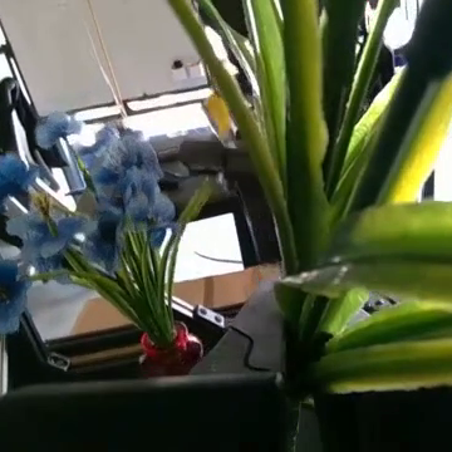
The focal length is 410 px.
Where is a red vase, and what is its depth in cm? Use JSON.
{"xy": [165, 362], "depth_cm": 30.4}
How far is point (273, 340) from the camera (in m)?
0.070
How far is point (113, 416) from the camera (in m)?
0.034
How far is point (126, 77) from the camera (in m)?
2.677
